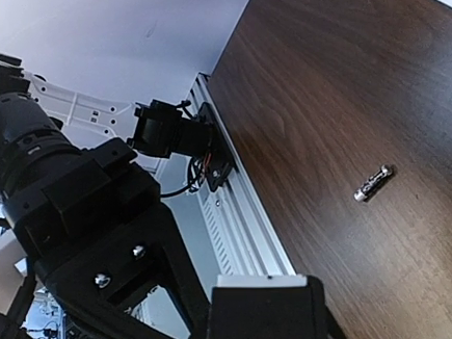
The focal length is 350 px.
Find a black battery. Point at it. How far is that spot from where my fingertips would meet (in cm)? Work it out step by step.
Where the fingertips would meet: at (265, 321), depth ≈ 9.2 cm
Black battery: at (374, 183), depth ≈ 29.8 cm
Forward = object depth − fingertip depth = 29.8 − 9.2 = 20.6 cm
Right of the fingertips ≈ 10.0 cm
Down from the fingertips ≈ -1.0 cm
Straight-line distance = √(forward² + right² + down²) = √(20.6² + 10.0² + (-1.0)²) = 22.9 cm
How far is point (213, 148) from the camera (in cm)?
58.2
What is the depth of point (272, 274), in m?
0.39
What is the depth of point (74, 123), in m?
0.46
